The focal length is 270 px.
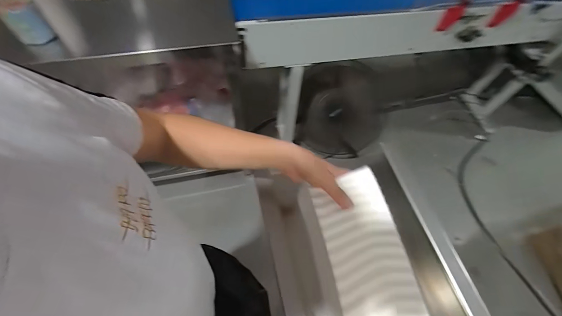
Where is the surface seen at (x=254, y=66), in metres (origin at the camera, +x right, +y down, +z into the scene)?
(-0.094, -0.329, 0.956)

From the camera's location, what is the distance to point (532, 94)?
191.9 centimetres

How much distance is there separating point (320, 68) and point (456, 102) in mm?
1102

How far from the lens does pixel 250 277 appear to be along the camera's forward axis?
0.497 metres

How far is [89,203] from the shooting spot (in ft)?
0.659

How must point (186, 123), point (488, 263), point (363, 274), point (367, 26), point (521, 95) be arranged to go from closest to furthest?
point (363, 274)
point (186, 123)
point (367, 26)
point (488, 263)
point (521, 95)

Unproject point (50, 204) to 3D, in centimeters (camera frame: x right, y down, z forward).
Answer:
(-15.4, 3.1, 17.8)

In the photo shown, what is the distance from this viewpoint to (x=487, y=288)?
4.284ft

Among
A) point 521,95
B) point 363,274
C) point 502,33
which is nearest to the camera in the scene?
point 363,274

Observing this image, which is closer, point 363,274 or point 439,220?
point 363,274

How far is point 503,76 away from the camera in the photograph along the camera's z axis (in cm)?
158.0

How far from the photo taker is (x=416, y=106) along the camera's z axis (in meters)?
1.902

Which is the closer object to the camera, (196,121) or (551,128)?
(196,121)

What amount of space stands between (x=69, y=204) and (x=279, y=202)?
0.407 meters

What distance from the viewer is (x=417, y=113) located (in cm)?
190.4

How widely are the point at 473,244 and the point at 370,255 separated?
1.344 m

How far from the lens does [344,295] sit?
358 mm

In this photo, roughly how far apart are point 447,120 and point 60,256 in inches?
81.65

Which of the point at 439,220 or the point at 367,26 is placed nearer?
the point at 367,26

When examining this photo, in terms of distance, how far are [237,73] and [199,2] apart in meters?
0.455

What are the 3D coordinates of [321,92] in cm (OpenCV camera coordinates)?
(21.8, -35.4, 144.1)

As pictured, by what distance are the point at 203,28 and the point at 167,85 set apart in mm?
321

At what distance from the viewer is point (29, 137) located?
0.190 metres
